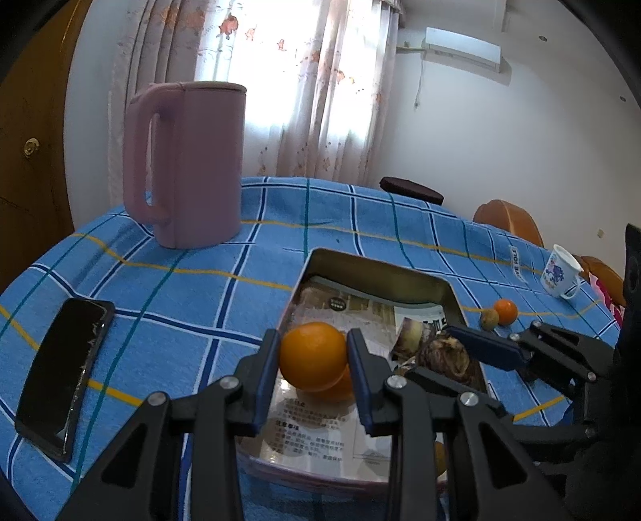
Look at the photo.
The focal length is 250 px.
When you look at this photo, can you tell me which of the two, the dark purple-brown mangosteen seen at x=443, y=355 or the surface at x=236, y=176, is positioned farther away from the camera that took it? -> The surface at x=236, y=176.
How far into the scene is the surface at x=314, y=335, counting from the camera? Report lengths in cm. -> About 11.1 centimetres.
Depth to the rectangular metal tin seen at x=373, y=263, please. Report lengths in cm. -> About 23.8 centimetres.
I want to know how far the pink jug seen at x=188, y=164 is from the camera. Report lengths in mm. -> About 238 millimetres.
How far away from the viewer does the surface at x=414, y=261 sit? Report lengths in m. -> About 0.353 metres.
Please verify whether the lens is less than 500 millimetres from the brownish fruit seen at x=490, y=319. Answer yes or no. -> Yes.
